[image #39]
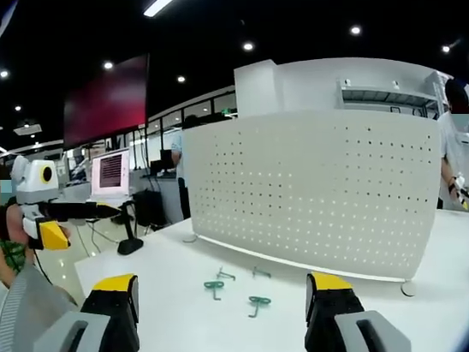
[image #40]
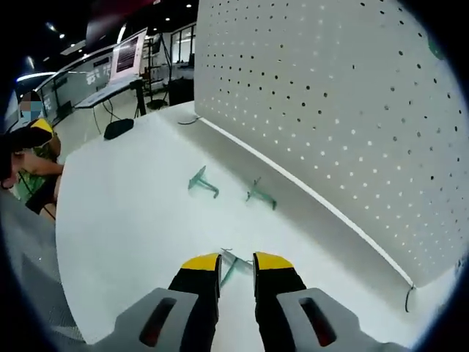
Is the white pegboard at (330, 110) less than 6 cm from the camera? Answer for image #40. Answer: no
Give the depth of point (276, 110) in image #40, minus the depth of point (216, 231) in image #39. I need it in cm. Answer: -33.5 cm
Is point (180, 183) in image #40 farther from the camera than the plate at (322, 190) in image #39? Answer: no
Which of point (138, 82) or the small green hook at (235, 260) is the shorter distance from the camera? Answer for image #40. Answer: the small green hook at (235, 260)
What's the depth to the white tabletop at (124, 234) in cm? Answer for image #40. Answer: 15.7 cm
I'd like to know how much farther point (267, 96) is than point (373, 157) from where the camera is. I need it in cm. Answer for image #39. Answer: 230.3 cm
